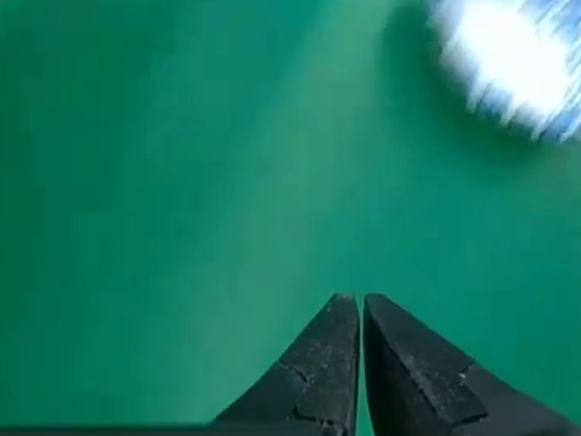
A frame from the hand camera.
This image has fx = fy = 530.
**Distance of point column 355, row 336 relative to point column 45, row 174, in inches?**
about 10 in

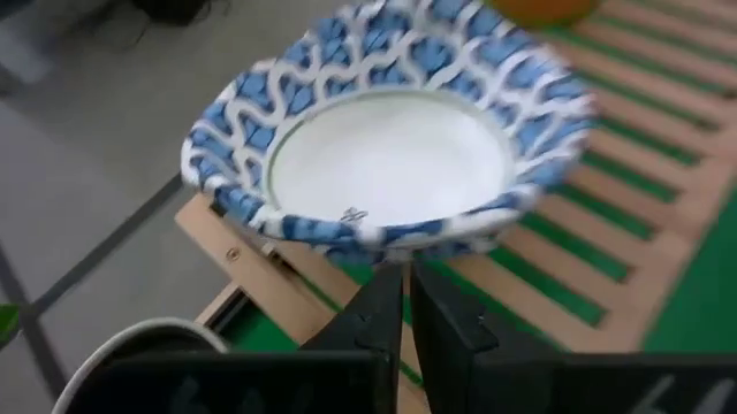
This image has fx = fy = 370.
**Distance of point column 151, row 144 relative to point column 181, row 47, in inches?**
about 24 in

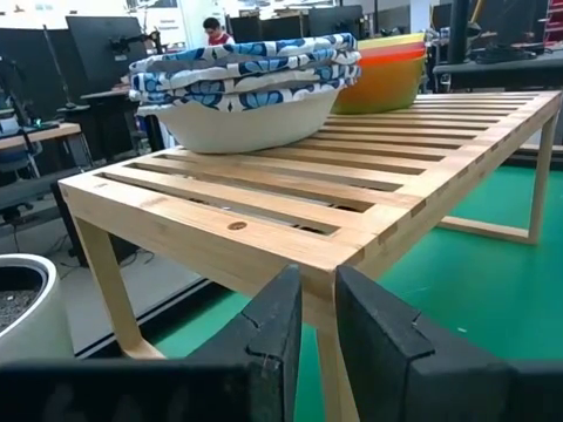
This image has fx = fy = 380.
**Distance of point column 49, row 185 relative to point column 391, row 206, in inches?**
about 106 in

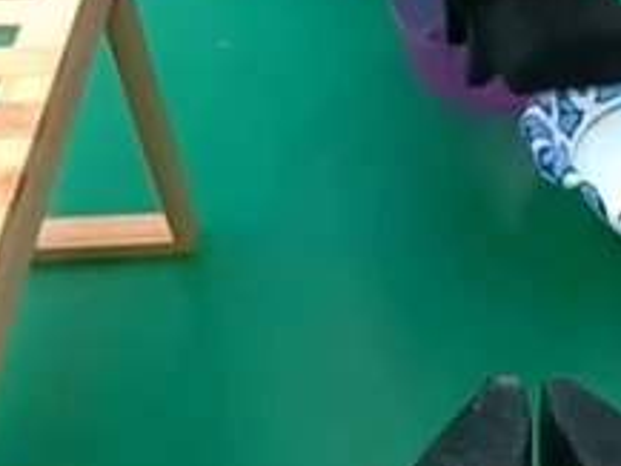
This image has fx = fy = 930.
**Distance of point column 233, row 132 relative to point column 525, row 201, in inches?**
about 6 in

